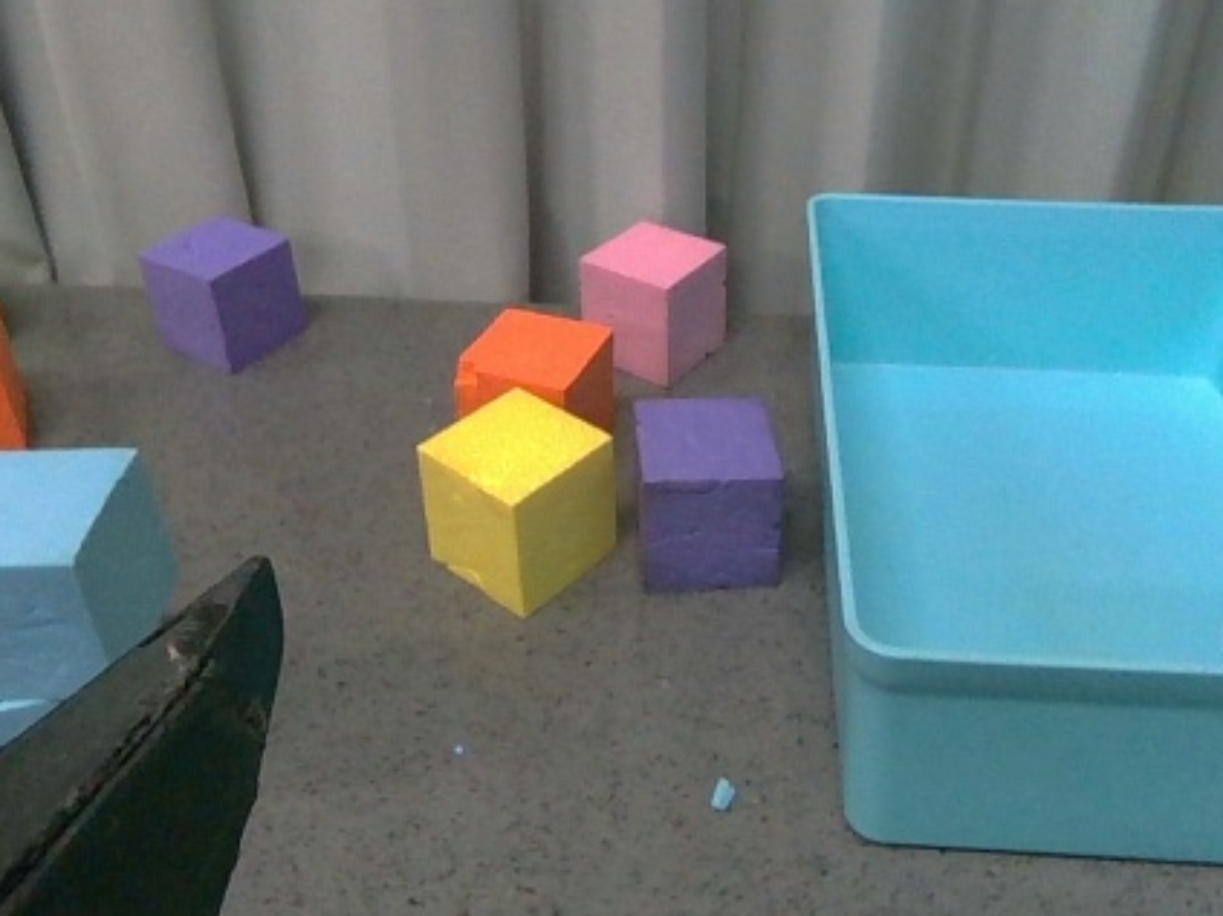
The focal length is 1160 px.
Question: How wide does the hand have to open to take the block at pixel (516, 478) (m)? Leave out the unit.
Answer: 0.092

